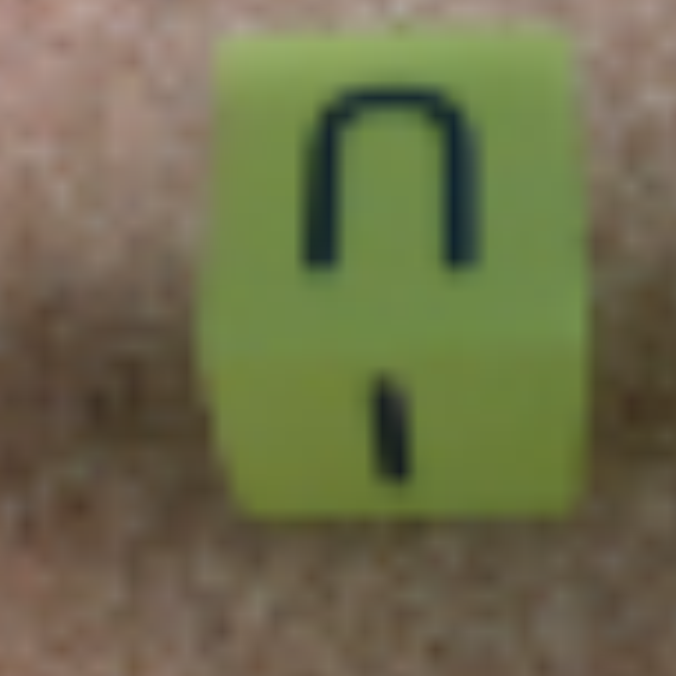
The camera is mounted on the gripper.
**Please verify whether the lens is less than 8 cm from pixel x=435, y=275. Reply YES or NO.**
NO.

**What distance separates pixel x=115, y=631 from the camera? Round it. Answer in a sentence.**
Relative to the camera, pixel x=115, y=631 sits at a depth of 19 cm.

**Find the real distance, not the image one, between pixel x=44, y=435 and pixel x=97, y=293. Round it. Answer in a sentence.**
The distance from pixel x=44, y=435 to pixel x=97, y=293 is 2 cm.

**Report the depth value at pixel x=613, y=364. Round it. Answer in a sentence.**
In this image, the depth of pixel x=613, y=364 is roughly 20 cm.

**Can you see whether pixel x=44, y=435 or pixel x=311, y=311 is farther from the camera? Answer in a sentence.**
Comparing pixel x=311, y=311 and pixel x=44, y=435, the more distant object is pixel x=44, y=435.

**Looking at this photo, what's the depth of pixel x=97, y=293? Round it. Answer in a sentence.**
From where the picture was taken, pixel x=97, y=293 is about 21 cm away.

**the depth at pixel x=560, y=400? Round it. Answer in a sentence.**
From where the picture was taken, pixel x=560, y=400 is about 17 cm away.

